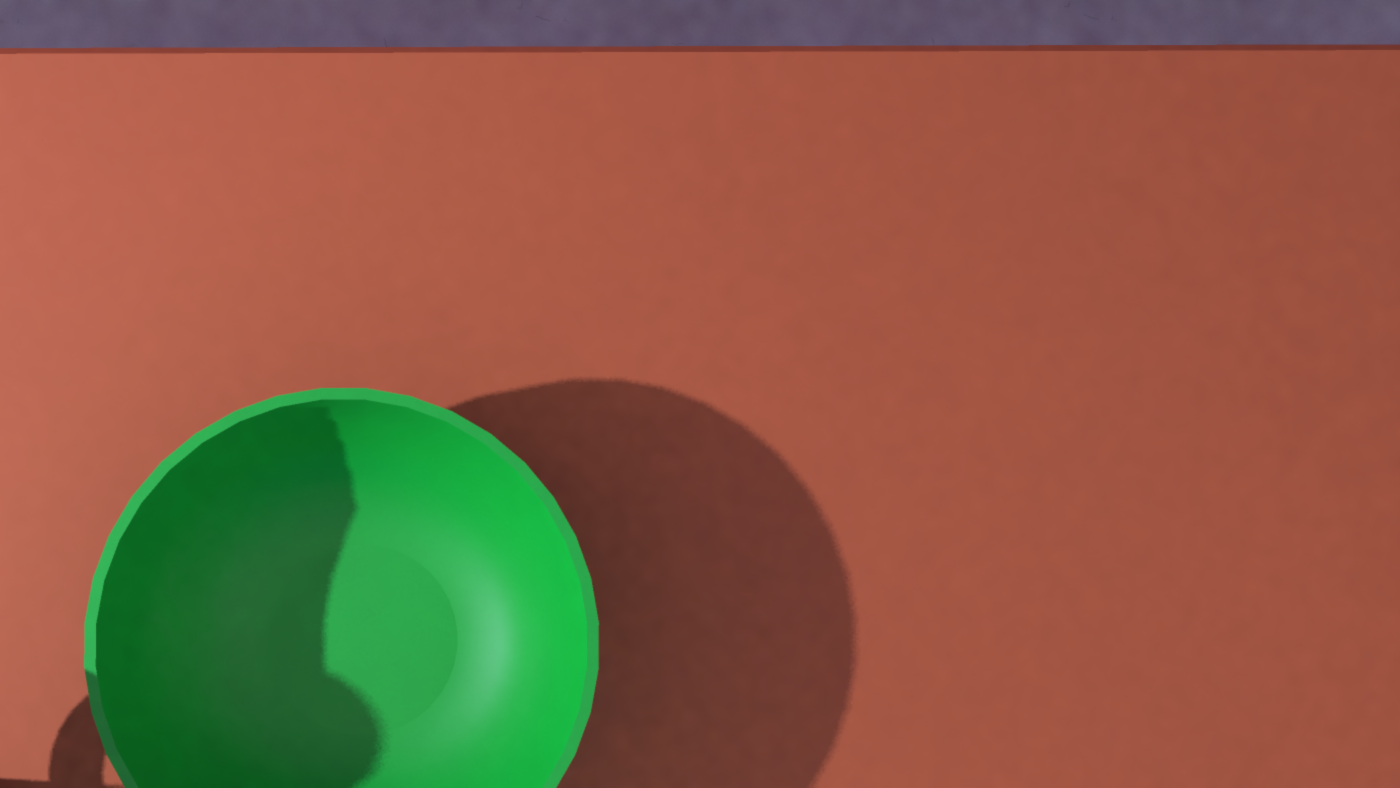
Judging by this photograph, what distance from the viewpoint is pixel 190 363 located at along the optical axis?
805mm

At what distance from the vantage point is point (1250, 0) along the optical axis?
1538mm

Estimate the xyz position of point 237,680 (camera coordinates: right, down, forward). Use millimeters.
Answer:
(-127, 78, 795)

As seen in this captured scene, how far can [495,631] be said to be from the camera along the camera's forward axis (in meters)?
0.795

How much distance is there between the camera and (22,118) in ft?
2.656

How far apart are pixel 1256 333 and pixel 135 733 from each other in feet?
1.060

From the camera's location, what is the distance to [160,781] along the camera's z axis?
0.763m

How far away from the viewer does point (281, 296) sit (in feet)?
2.646

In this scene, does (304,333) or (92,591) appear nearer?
(92,591)

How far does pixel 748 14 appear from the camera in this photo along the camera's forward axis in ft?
5.048

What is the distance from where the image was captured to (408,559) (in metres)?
0.798

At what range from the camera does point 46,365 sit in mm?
806

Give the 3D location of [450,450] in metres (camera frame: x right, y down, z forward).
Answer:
(-0.067, 0.015, 0.776)

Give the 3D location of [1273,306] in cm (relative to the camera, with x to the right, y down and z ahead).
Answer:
(15.9, -2.4, 80.5)

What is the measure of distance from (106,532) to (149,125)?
0.114 m

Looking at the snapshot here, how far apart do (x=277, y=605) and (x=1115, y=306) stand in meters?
0.245

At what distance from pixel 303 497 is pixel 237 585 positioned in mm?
30

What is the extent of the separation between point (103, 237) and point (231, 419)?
0.279ft

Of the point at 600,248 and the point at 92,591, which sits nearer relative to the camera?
the point at 92,591

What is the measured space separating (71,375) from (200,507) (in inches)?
2.34
